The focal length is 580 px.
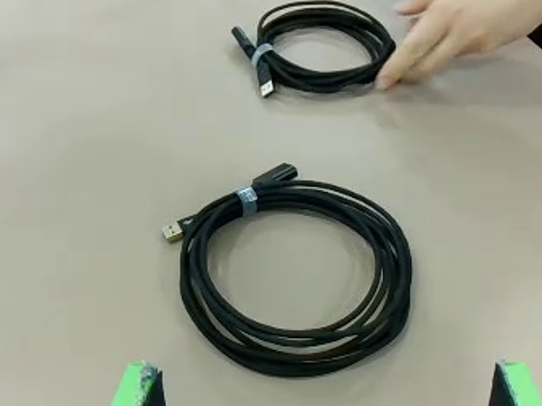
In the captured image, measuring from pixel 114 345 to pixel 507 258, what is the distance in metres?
0.280

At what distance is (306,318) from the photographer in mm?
369

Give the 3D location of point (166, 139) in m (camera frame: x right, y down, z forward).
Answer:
(-0.086, -0.053, 0.474)

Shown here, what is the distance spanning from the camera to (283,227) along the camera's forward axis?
16.33 inches

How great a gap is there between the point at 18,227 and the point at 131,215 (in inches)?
3.54

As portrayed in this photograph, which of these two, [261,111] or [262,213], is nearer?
[262,213]

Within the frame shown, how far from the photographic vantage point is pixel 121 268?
39.4 centimetres

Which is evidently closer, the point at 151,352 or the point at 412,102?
the point at 151,352

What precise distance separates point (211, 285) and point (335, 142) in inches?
6.88

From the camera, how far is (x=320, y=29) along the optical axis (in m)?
0.577

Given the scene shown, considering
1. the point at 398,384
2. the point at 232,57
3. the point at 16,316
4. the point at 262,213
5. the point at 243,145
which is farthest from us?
the point at 232,57

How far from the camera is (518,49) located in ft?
1.862

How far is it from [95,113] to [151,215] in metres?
0.132

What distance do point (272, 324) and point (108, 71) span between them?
30.7cm

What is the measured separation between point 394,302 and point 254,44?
12.23 inches

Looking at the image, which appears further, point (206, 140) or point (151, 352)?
point (206, 140)

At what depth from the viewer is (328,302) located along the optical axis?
37.6 cm

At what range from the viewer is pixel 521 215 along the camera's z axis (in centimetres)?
42.4

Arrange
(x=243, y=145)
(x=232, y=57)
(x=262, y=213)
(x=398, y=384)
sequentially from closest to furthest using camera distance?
(x=398, y=384) → (x=262, y=213) → (x=243, y=145) → (x=232, y=57)

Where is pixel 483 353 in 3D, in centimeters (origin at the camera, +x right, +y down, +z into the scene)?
(13.7, 9.6, 35.0)

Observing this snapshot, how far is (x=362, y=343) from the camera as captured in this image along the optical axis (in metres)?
0.343

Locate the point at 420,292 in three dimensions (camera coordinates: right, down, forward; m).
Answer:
(0.101, 0.060, 0.381)

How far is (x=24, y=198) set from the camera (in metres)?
0.434
